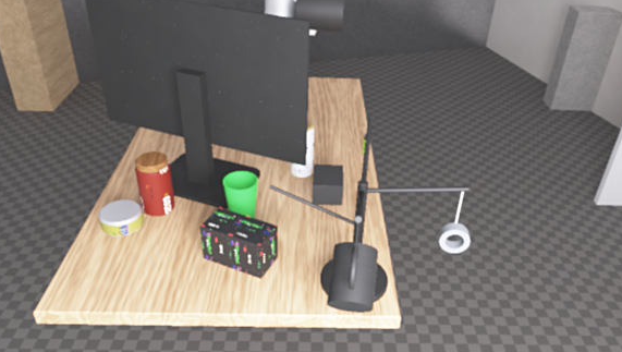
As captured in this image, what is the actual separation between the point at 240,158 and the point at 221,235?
0.400 m

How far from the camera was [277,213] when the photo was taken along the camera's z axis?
3.897 ft

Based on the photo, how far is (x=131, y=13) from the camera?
111.6 centimetres

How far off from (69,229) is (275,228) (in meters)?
1.461

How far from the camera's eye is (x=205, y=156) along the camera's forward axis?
120.6 cm

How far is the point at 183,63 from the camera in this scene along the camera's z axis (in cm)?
113.2

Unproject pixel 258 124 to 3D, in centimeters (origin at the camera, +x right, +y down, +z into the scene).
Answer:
(-11.0, -10.8, 114.0)

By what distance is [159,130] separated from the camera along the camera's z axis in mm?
1255

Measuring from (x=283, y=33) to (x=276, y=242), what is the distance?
0.396m

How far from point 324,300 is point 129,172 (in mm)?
610

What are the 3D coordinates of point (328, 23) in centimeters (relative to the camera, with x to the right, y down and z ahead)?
(4.3, -37.9, 133.7)

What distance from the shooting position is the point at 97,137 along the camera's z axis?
2.774 metres

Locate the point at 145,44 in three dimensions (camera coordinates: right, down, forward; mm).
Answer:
(-348, -277, 1143)

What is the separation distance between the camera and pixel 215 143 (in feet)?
3.975

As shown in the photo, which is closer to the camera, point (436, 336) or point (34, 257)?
point (436, 336)

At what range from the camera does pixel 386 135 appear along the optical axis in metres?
2.875

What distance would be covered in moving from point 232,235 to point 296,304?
0.170 metres

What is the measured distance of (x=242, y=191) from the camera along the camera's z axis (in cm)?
107.9

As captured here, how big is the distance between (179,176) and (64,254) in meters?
1.022
